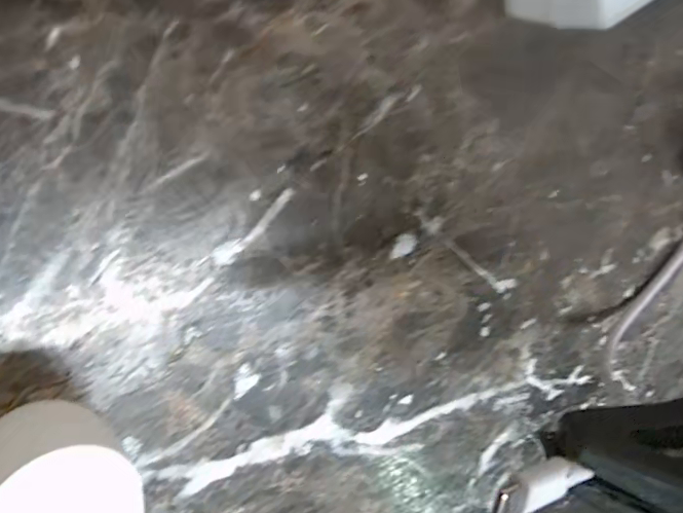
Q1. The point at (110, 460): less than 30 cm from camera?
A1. Yep

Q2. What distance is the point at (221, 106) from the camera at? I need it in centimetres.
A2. Estimated at 16.3 cm.

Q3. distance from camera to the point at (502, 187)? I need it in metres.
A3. Its depth is about 0.240 m.

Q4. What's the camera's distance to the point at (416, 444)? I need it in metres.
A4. Roughly 0.262 m.

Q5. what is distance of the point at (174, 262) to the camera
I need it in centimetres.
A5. About 17.0 cm from the camera.

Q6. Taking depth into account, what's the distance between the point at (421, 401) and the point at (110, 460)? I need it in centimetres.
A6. 13.2 cm or so.

